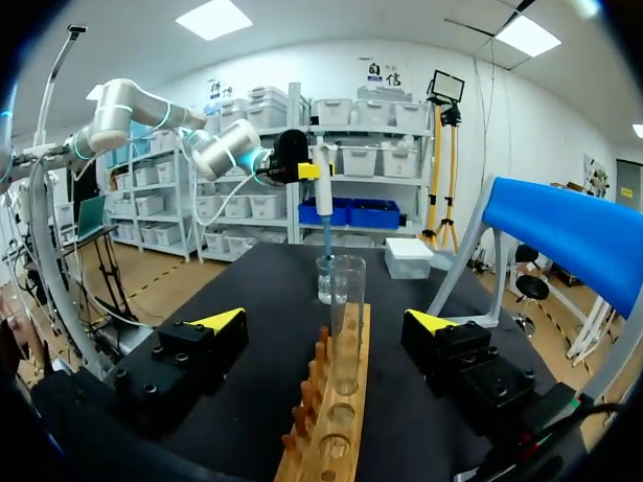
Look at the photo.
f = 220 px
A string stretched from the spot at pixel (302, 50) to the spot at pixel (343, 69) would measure 0.58 m.
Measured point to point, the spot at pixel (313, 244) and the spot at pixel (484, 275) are 1.95 m apart.
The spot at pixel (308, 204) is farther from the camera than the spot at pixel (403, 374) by 1.89 m.
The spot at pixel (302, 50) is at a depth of 1.85 m.
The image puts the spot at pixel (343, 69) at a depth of 1.86 m.
